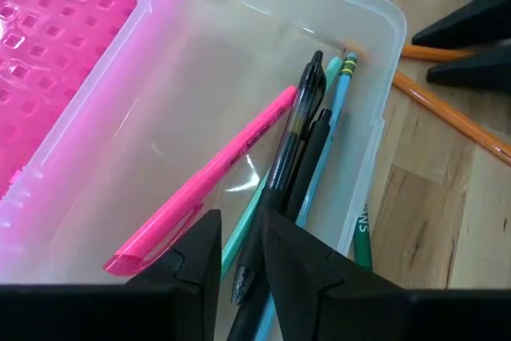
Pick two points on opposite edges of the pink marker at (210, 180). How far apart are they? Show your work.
Physical size ≈ 13.3 cm
Opposite edges: (117, 275), (295, 96)
Size in the image = √((295 − 117)² + (275 − 96)²) = 252 px
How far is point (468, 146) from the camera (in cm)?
18.1
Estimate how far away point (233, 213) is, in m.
0.159
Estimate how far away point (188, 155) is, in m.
0.169
